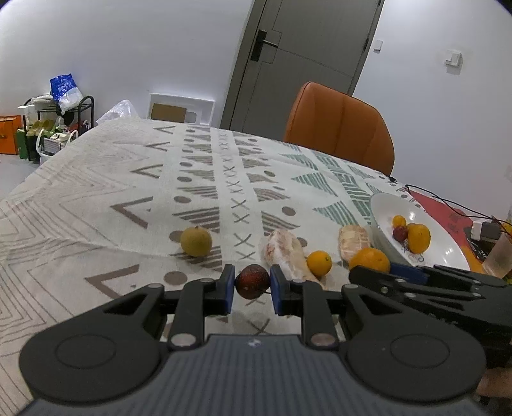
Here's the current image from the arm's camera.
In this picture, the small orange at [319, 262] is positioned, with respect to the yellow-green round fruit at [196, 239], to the right.
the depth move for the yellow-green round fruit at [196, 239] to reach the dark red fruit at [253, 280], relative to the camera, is closer
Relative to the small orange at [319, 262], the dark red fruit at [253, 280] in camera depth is closer.
